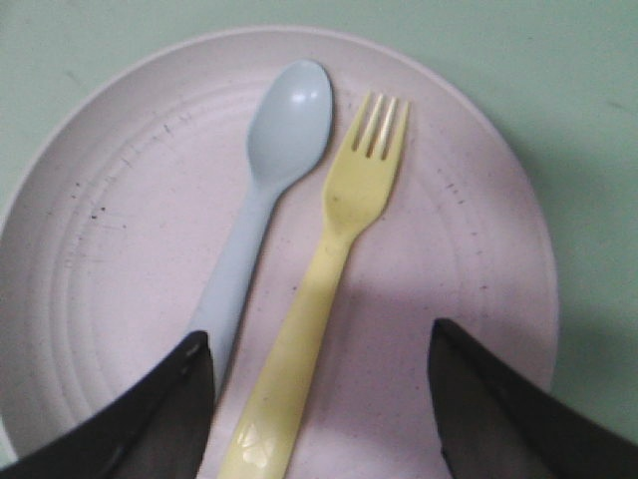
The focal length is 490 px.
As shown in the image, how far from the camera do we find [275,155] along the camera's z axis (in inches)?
7.60

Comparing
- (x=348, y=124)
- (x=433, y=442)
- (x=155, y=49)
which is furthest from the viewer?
(x=155, y=49)

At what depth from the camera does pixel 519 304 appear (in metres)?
0.172

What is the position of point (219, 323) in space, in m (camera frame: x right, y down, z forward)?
(-0.035, 0.035, 0.181)

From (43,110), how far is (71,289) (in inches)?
3.25

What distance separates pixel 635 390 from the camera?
0.572ft

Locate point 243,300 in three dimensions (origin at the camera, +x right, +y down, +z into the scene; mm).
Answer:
(-27, 27, 185)

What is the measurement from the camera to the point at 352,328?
7.33 inches

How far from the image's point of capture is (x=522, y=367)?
0.533 ft

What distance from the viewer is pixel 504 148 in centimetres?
17.4

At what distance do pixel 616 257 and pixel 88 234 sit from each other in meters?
0.205

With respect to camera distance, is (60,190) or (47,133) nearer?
(60,190)

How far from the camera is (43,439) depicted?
0.167m

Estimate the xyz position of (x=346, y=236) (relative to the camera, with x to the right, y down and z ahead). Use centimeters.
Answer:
(1.2, 0.3, 18.7)

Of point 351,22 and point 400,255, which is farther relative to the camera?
point 351,22

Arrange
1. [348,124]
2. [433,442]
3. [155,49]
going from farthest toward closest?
[155,49]
[348,124]
[433,442]

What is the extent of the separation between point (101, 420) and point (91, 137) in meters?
0.142

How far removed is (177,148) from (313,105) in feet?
0.193

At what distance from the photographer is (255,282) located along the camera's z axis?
0.625 ft

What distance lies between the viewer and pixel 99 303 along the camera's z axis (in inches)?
7.66

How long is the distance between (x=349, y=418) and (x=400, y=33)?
156mm

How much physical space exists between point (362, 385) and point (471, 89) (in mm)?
126

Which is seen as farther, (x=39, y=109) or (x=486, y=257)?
(x=39, y=109)
